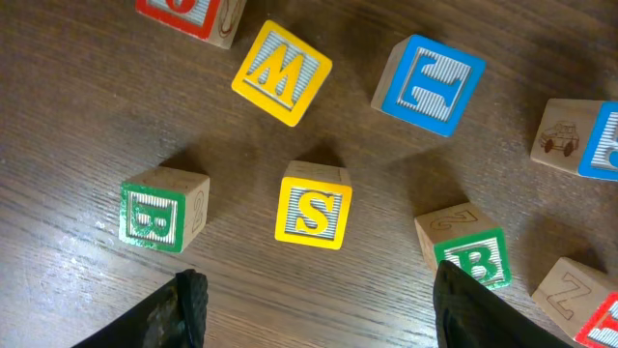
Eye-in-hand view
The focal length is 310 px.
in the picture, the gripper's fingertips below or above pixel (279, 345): above
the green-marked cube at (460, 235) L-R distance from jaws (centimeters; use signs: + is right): 6.7
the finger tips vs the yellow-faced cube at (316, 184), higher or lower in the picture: lower
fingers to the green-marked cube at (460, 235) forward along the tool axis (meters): 0.041
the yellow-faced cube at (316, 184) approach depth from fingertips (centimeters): 4.6
